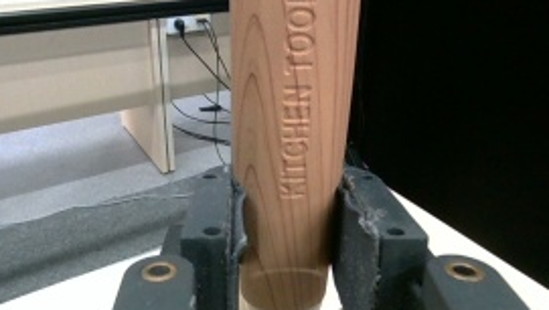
[request] Give the pixel coordinates of the wooden handle. Return JSON.
[reply] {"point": [290, 80]}
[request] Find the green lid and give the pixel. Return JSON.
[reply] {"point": null}
[request] 400 cm: is the spot at pixel (x=41, y=179) farther than that from the camera? Return JSON.
[reply] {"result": false}
[request] distance camera the spot at pixel (x=489, y=150)
I need it in cm. Return JSON.
[reply] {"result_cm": 110.0}
